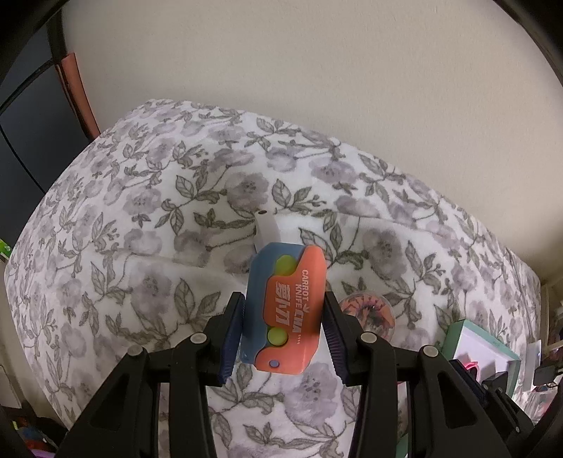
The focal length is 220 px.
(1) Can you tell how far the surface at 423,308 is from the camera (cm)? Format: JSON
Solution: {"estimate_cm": 22.6}
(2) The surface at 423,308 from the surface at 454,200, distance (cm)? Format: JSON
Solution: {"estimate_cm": 25.6}
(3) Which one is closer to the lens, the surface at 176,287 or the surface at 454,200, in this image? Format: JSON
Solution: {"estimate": "surface at 176,287"}
